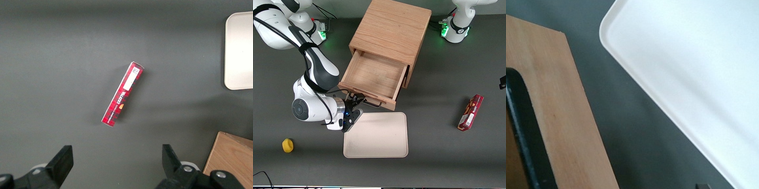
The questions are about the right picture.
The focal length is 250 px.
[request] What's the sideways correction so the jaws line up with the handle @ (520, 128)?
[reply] 4.8 cm to the left
